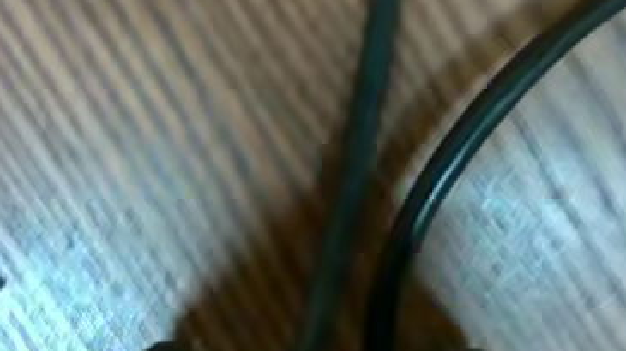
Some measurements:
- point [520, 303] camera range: 9.4 centimeters
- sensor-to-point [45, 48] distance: 9.1 centimeters
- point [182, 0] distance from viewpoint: 8.9 centimeters
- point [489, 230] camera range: 9.2 centimeters
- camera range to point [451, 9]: 8.8 centimeters
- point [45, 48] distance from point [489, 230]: 7.9 centimeters
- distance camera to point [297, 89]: 9.0 centimeters
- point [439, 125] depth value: 9.0 centimeters
